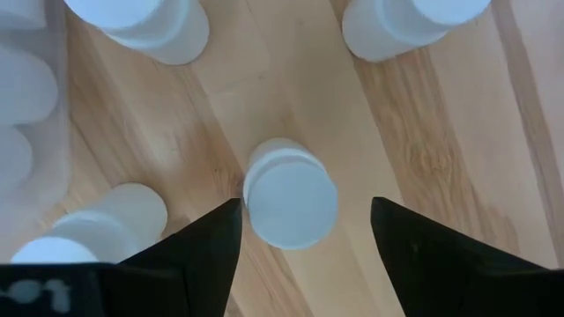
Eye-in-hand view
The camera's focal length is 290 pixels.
What is the vector from the point where the gripper's fingertips close together to the bottle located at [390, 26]? Camera axes: x forward, y left, z up. Unit: centimeters.
=> (0.9, -3.5, 7.5)
